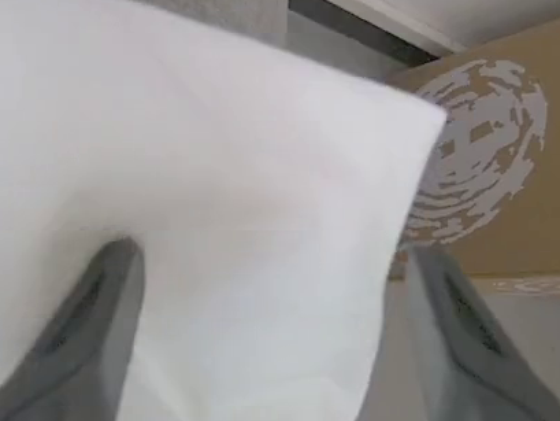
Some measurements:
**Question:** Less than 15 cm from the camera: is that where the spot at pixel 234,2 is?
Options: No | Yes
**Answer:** No

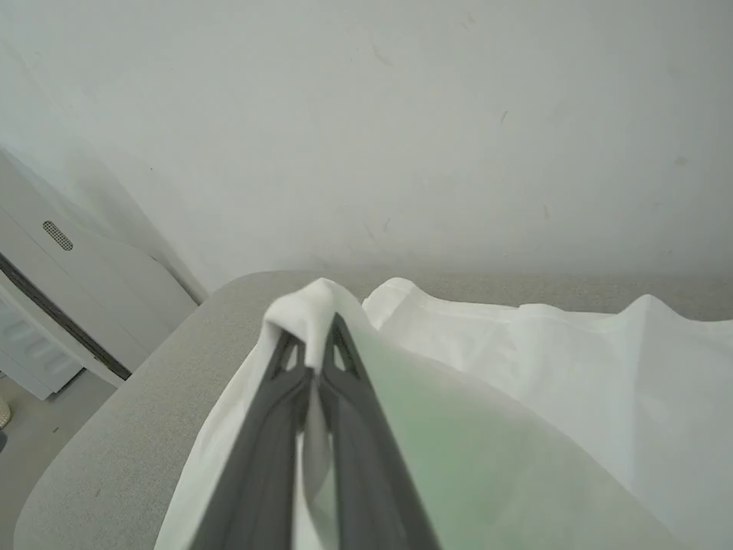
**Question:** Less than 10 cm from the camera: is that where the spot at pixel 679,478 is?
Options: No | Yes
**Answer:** No

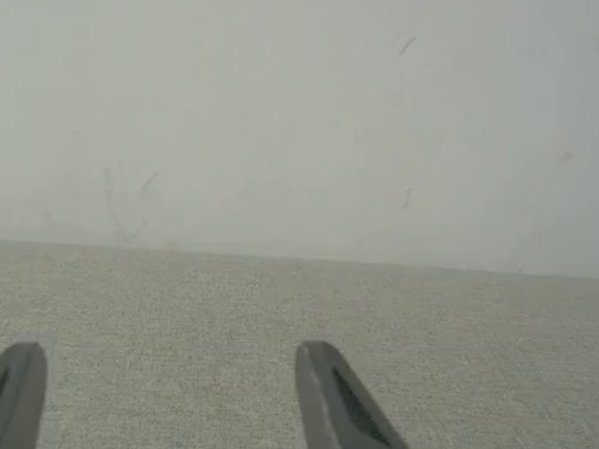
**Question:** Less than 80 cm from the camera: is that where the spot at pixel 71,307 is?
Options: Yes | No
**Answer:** Yes

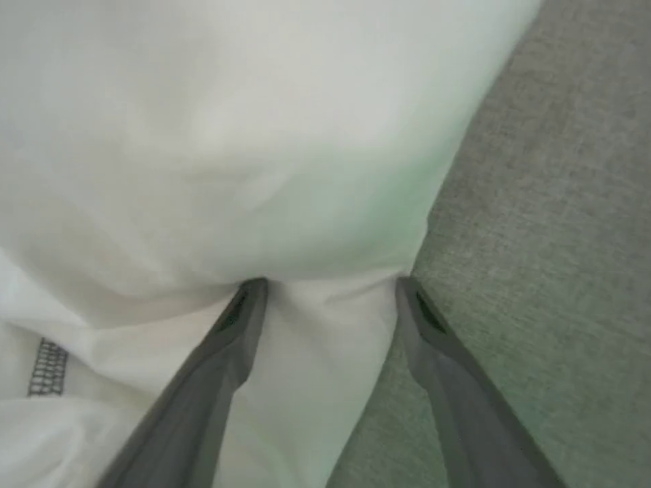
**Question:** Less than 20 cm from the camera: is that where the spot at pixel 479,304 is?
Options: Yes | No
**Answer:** Yes

